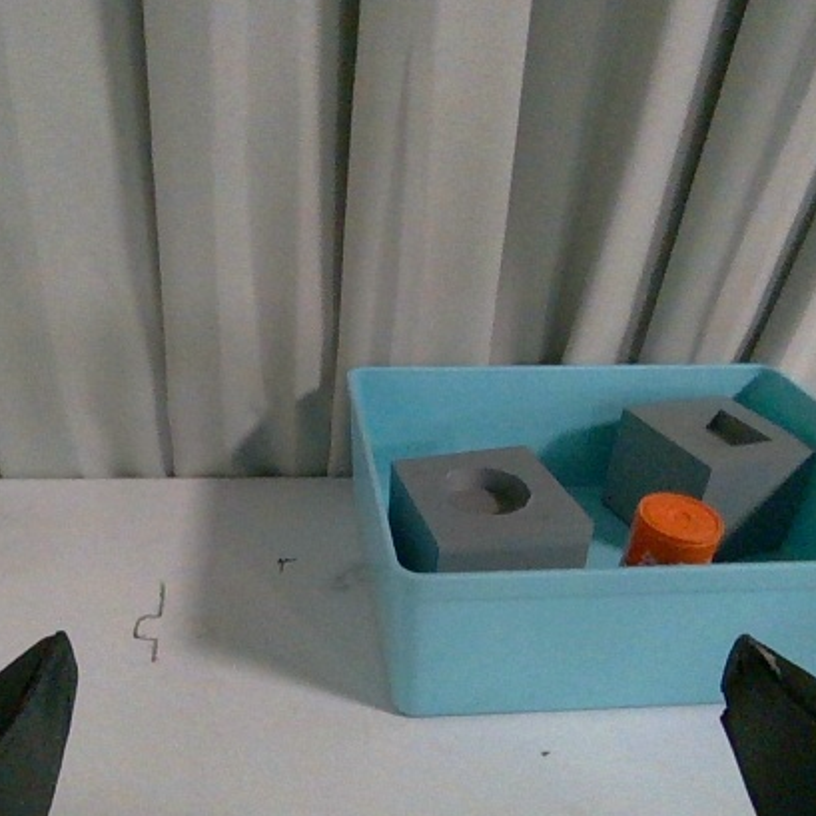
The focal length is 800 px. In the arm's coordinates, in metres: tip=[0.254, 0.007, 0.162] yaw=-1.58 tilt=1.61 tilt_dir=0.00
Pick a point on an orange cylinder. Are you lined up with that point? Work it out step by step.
Orange cylinder: pixel (677, 529)
Spot straight below the gripper: below the picture
Offset right in the picture ≈ 0.204 m
Offset up in the picture ≈ 0.303 m
Picture right, in the arm's axes = (cos(yaw), sin(yaw)) = (cos(-1.58), sin(-1.58)) = (-0.009, -1.000)
Picture up, in the arm's axes = (-sin(yaw), cos(yaw)) = (1.000, -0.009)
Move = offset right × picture right + offset up × picture up = 0.204 × (-0.009, -1.000) + 0.303 × (1.000, -0.009) = (0.301, -0.207) m
Target = tip + move = (0.254, 0.007) + (0.301, -0.207) = (0.555, -0.200) m
Distance to move = √(0.301² + (-0.207)²) = 0.365 m
Lined up (within 0.02 m)? 0.365 ≥ 0.02, so no
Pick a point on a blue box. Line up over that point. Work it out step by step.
Blue box: pixel (539, 645)
Spot straight below the gripper: below the picture
Offset right in the picture ≈ 0.111 m
Offset up in the picture ≈ 0.230 m
Picture right, in the arm's axes = (cos(yaw), sin(yaw)) = (cos(-1.58), sin(-1.58)) = (-0.009, -1.000)
Picture up, in the arm's axes = (-sin(yaw), cos(yaw)) = (1.000, -0.009)
Move = offset right × picture right + offset up × picture up = 0.111 × (-0.009, -1.000) + 0.230 × (1.000, -0.009) = (0.229, -0.113) m
Target = tip + move = (0.254, 0.007) + (0.229, -0.113) = (0.483, -0.106) m
Distance to move = √(0.229² + (-0.113)²) = 0.255 m
Lined up before moving (within 0.02 m)? 0.255 ≥ 0.02, so no
